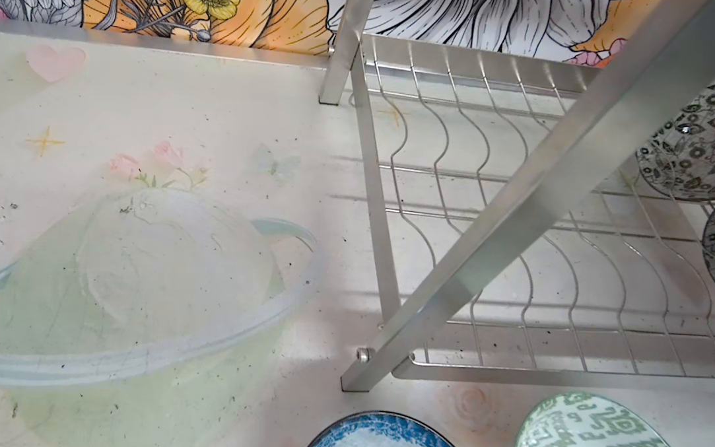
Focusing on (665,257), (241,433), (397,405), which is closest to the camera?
(241,433)

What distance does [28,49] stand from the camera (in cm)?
37.8

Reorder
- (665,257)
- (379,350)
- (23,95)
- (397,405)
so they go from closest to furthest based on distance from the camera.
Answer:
(379,350)
(397,405)
(23,95)
(665,257)

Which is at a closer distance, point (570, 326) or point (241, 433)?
point (241, 433)

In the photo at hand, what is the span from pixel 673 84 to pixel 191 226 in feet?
0.99

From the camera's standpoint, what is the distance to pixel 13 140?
0.33m

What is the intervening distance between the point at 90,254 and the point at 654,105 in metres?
0.33

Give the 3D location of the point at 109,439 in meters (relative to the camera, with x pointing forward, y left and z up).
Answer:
(0.248, 0.152, -0.124)

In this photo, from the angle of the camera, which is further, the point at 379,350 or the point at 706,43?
the point at 379,350

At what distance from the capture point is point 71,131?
0.35 meters

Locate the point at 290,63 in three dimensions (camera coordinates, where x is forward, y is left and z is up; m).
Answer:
(0.491, 0.079, 0.166)

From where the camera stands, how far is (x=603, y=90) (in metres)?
0.12

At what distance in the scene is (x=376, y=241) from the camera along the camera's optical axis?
1.050 feet

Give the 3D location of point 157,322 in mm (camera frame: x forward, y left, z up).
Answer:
(292, 142, -65)

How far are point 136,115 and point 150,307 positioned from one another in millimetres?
176

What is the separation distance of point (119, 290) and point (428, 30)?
0.41 m

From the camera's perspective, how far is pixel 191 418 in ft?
0.88

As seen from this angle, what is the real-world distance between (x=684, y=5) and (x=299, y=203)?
301 millimetres

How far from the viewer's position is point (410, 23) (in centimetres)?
50.5

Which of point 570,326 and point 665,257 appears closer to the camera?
point 570,326

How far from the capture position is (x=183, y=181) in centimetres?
35.6

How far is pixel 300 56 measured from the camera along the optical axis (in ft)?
1.65

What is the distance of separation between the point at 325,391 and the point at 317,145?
0.21 metres
